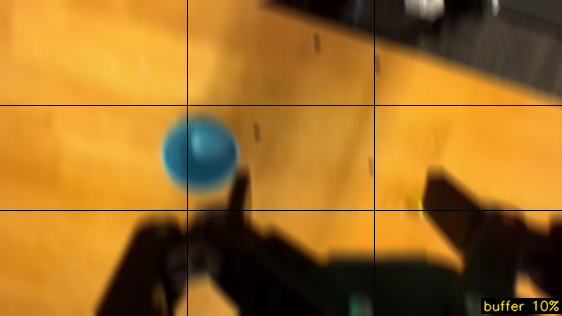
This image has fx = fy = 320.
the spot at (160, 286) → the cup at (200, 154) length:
35 centimetres
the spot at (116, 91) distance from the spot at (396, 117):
36 centimetres
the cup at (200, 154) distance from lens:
42 centimetres
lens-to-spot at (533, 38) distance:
116 centimetres
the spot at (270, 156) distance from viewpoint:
43 centimetres
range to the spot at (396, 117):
42 centimetres
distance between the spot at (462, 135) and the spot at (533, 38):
107 centimetres
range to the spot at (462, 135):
43 centimetres
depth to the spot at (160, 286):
8 centimetres
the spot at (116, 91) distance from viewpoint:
41 centimetres
